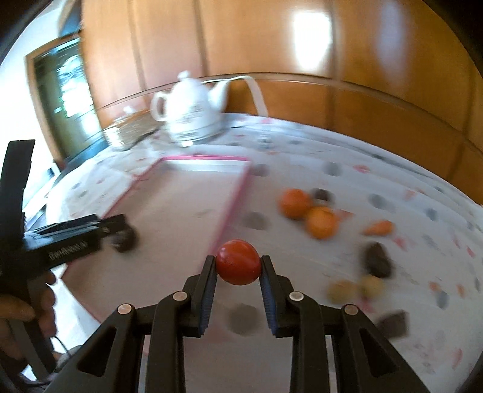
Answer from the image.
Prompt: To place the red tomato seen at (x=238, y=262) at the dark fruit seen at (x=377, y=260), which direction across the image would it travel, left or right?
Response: Right

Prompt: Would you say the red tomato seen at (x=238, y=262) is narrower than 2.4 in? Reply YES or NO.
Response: YES

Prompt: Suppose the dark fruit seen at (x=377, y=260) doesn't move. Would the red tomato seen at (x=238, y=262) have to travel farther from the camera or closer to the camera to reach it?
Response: Farther

